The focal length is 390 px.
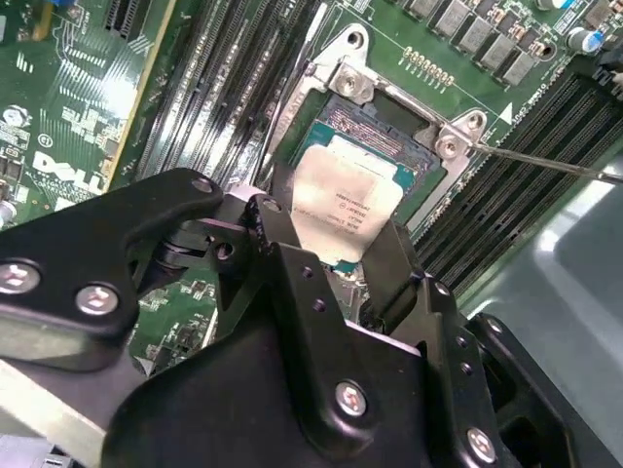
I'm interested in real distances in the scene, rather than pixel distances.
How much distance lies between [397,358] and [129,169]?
0.12 m

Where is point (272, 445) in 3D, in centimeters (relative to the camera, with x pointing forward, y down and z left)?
(5.8, 3.2, 0.6)

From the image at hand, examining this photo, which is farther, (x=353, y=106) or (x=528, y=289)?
(x=528, y=289)

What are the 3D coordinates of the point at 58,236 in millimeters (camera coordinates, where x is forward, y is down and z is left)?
(70, 1, 46)

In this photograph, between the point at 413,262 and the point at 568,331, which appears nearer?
the point at 413,262

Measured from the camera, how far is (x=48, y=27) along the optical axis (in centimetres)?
12.6

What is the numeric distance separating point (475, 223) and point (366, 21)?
99mm

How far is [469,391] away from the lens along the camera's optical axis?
80 millimetres

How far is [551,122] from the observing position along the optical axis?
152 mm

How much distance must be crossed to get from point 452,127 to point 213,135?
0.09 metres

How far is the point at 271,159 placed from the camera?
0.15 m

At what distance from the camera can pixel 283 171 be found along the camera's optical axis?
0.15m

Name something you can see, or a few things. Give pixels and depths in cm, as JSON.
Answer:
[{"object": "thin socket lever", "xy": [545, 161], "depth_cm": 16.1}, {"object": "dark metal-framed socket", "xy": [384, 121], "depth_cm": 14.5}, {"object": "cpu", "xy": [343, 195], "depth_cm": 15.0}]

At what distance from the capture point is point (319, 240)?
0.16m

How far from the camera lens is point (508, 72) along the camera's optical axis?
5.42 inches

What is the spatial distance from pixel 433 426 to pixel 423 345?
0.088 ft

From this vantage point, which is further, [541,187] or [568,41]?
[541,187]

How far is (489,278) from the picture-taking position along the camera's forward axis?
0.19 m
